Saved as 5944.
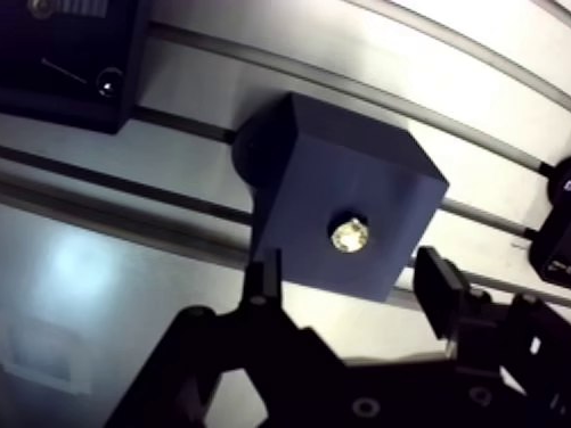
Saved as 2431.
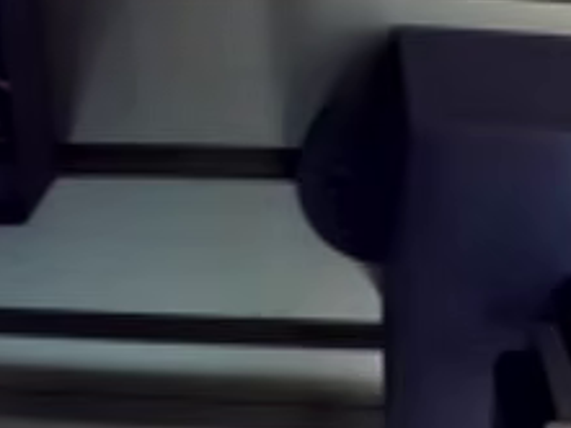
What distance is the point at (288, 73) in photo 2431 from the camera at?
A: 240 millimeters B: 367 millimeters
A
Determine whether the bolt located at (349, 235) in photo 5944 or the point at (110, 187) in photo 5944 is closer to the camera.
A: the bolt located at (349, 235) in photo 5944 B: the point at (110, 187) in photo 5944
A
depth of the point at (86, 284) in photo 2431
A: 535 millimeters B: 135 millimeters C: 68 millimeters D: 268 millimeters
D
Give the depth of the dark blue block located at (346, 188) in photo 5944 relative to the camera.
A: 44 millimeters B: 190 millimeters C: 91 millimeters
B
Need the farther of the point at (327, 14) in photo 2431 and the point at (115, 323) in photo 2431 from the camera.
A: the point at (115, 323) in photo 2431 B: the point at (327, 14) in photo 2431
A
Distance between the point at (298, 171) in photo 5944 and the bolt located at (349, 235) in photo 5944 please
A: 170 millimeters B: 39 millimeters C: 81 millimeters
B
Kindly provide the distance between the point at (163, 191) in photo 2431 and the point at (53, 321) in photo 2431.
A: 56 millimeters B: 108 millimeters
A
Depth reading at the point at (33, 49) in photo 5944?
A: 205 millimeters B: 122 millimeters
A
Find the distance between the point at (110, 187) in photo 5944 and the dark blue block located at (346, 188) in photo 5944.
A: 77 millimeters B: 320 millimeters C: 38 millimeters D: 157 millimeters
D
